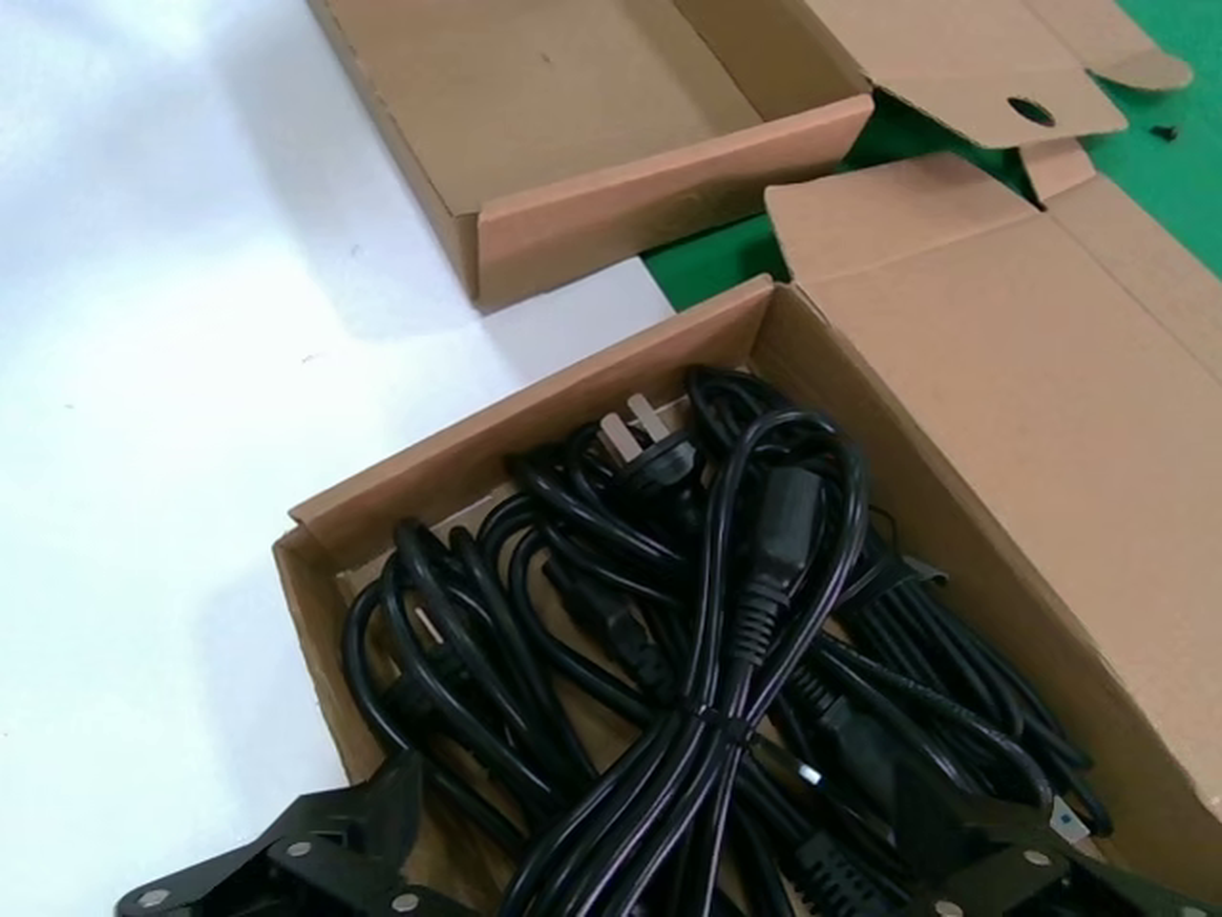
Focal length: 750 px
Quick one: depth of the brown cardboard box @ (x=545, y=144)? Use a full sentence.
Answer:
Seen from the camera, the brown cardboard box @ (x=545, y=144) lies at a depth of 13.4 inches.
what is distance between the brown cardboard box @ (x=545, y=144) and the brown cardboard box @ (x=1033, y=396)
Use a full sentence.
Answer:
The straight-line distance between the brown cardboard box @ (x=545, y=144) and the brown cardboard box @ (x=1033, y=396) is 9.1 inches.
